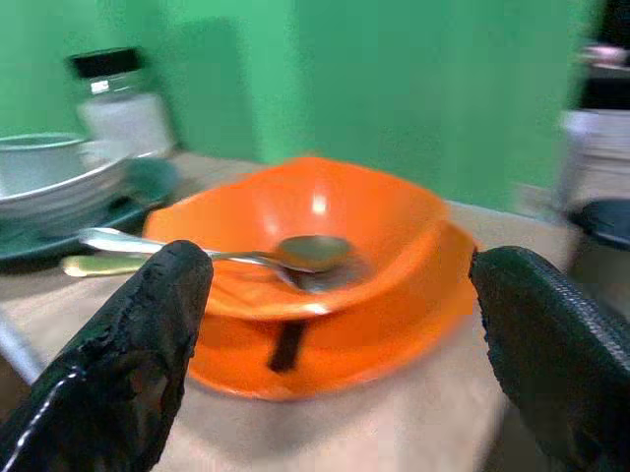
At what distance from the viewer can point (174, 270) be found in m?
0.081

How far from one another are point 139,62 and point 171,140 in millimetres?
116

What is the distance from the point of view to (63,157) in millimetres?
380

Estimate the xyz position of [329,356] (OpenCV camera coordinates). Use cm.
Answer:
(0.9, 7.2, 22.9)

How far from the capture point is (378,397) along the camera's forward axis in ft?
0.678

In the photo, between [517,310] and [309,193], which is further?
[309,193]

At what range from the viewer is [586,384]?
0.062 metres

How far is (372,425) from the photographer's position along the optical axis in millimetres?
193

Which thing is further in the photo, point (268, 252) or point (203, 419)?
point (268, 252)

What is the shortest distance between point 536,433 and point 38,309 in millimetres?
346

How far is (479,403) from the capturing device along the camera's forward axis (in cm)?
20.7

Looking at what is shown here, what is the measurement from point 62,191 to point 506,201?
0.389m

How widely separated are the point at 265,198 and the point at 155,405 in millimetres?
272

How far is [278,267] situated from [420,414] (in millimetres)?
135

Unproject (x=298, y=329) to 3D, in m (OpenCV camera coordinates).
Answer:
(-0.009, 0.060, 0.243)

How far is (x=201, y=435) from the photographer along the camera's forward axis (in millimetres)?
199

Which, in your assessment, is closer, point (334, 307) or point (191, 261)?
point (191, 261)

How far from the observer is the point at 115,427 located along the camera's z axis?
61 millimetres

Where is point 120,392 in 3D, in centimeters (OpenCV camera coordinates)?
(-3.0, 2.5, 6.1)

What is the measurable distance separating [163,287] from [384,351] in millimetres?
177

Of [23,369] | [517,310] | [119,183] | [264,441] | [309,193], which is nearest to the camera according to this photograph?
[517,310]

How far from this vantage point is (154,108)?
573 mm

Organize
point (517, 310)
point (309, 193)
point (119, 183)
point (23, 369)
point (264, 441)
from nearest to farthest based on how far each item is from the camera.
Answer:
point (517, 310) < point (264, 441) < point (23, 369) < point (309, 193) < point (119, 183)
